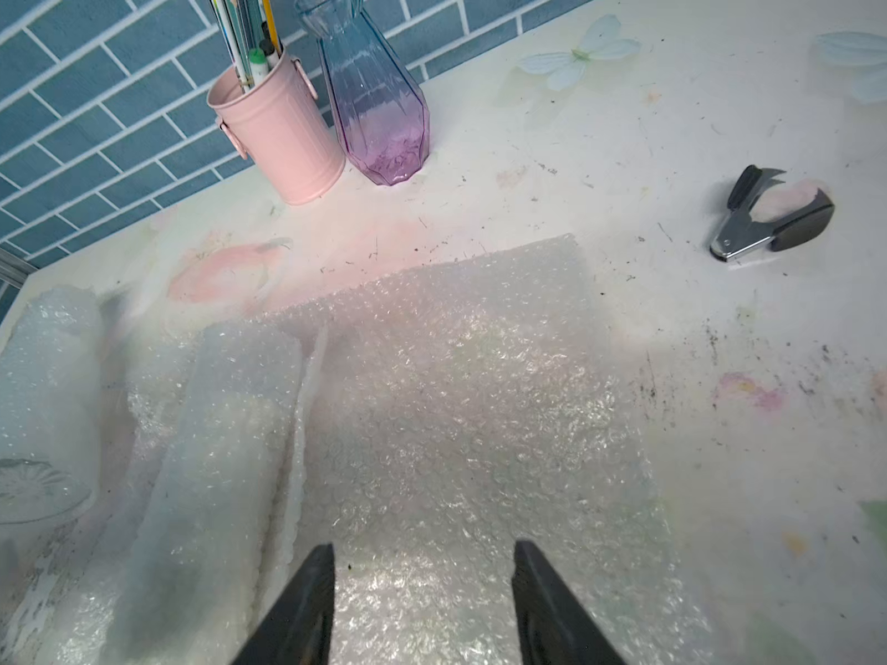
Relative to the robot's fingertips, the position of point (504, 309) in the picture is higher.
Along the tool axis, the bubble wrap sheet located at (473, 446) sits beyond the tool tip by 12 cm.
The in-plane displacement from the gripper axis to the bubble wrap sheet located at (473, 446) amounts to 4 cm to the right and 7 cm down.
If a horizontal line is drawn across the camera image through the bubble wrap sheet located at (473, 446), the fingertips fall below it.
